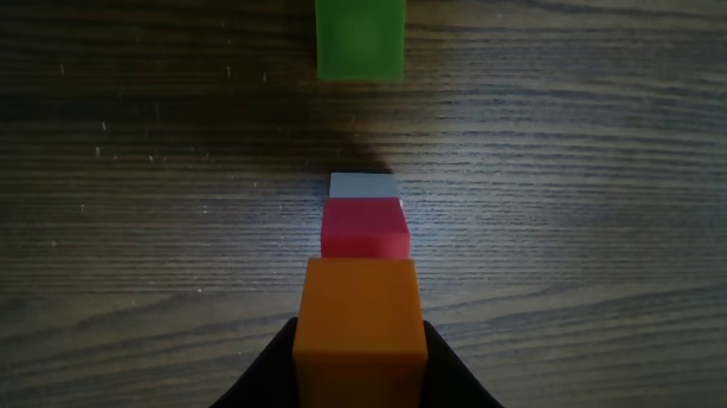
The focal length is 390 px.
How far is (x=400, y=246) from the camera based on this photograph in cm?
11.5

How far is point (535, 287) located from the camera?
0.183 metres

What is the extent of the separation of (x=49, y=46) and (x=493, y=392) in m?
0.252

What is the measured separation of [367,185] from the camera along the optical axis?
0.479 feet

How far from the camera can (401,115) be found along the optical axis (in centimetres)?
14.7

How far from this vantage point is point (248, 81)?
5.46 inches

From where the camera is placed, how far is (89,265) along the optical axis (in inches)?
6.51

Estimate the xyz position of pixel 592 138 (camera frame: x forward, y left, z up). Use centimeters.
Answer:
(15.5, -9.2, 2.6)

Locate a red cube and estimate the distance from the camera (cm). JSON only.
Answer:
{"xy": [362, 228], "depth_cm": 11.6}

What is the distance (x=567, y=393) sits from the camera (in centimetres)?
21.3

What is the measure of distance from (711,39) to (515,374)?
17.0 cm

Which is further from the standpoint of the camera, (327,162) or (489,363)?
(489,363)

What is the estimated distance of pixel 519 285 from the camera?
0.182 meters

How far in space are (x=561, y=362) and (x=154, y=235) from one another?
0.210 meters

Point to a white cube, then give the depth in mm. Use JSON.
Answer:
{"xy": [362, 185], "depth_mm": 146}

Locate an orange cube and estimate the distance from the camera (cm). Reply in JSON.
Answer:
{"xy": [361, 313], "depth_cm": 8.3}

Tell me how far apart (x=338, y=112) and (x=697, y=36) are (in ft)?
0.443

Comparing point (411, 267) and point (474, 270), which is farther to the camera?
point (474, 270)

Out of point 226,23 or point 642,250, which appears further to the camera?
point 642,250

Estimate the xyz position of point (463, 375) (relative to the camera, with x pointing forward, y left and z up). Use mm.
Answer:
(70, -18, -31)
